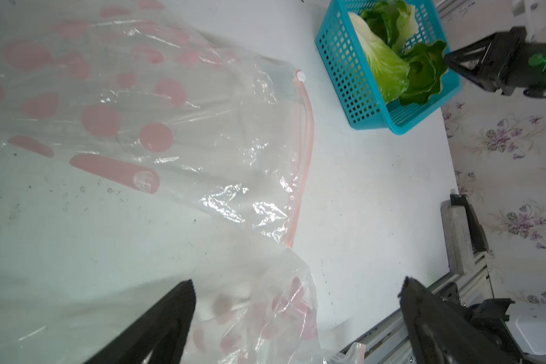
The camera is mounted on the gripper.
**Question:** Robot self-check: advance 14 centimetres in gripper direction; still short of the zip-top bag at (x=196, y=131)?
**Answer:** yes

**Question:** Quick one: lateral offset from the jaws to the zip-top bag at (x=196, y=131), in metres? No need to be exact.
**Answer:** 0.14 metres to the left

